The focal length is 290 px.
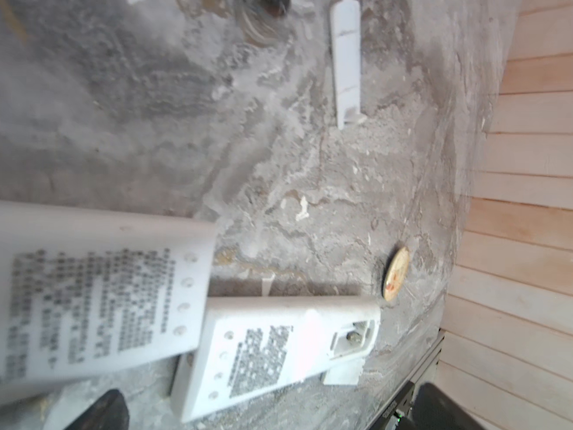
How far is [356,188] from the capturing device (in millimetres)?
221

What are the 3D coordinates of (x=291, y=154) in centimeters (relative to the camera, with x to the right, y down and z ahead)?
(0.2, -3.0, 16.0)

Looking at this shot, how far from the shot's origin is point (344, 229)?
22.0cm

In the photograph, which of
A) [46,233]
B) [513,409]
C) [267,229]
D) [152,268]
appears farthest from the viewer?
[513,409]

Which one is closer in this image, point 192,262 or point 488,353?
point 192,262

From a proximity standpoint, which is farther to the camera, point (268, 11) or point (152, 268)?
point (268, 11)

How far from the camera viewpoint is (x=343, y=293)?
0.786 feet

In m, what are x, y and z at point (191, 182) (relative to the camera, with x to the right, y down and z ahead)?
(-0.039, -0.012, 0.117)

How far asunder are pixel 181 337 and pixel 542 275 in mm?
695

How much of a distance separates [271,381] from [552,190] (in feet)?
2.118

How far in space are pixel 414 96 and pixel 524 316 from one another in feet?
1.803

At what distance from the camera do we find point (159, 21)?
0.098 metres

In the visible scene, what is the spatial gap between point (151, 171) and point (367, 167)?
0.544 ft

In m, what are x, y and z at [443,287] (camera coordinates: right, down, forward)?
(0.290, 0.128, 0.559)

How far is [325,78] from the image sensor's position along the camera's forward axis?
0.559 ft

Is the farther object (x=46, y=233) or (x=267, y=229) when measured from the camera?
(x=267, y=229)

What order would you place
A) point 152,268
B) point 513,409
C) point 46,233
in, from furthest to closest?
point 513,409, point 152,268, point 46,233

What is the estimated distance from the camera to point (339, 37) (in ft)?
0.554

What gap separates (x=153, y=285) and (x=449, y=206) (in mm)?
456

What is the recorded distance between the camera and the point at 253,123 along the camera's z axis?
0.447ft

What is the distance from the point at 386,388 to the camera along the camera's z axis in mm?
401

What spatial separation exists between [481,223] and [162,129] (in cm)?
68.4

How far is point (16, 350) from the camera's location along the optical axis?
0.228 ft
